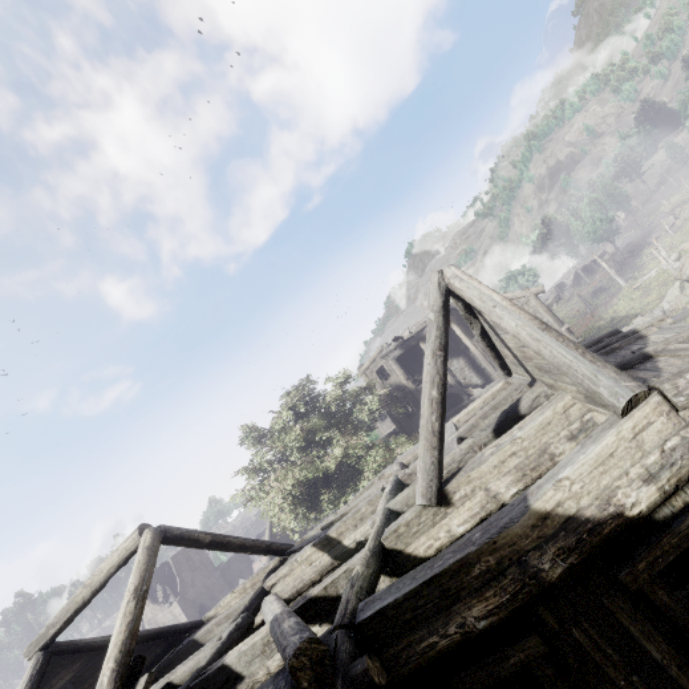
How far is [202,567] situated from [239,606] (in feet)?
142

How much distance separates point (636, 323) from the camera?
86.9 feet

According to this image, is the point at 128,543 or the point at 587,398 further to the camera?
the point at 128,543

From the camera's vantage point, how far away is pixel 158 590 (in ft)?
170

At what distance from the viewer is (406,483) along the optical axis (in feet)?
37.1

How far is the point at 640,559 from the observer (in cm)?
422

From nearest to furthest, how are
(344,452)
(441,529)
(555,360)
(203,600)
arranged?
(555,360), (441,529), (344,452), (203,600)

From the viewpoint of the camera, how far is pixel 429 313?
866cm

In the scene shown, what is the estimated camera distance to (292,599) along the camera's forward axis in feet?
38.9

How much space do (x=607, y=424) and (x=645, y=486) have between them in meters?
0.73

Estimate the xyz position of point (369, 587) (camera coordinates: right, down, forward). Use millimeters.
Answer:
(370, 3471, 6099)

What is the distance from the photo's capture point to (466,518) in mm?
7041

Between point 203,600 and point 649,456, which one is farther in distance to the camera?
point 203,600

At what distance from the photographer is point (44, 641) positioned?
11.3m

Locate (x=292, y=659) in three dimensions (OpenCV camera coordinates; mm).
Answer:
(-525, 3240, 4444)

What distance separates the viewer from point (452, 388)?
2635 cm

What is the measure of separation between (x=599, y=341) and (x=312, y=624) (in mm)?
8877

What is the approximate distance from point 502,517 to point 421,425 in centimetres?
290

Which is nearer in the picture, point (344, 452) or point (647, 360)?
point (647, 360)

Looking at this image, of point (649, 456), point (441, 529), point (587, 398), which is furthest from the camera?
point (441, 529)

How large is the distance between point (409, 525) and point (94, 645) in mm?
10852

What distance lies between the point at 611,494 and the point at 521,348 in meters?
3.77

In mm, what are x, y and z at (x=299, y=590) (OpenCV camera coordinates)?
(-1215, 6728, 11786)
